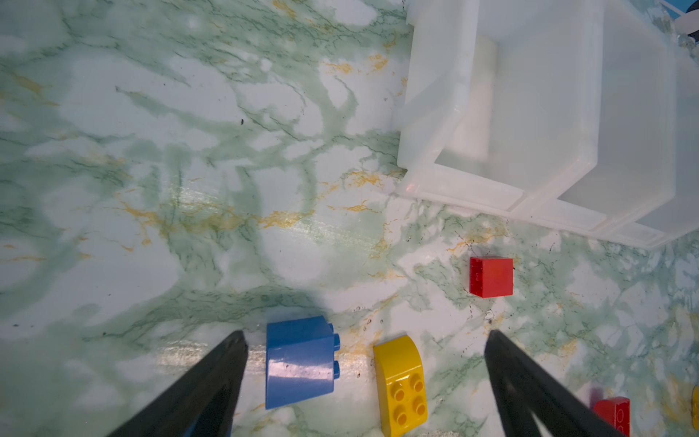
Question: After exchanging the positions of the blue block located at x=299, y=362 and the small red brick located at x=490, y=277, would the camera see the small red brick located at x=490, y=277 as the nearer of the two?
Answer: yes

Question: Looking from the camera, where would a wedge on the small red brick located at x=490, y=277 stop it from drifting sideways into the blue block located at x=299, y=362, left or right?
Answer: left

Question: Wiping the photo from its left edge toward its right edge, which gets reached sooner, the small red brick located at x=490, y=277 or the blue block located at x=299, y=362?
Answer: the blue block

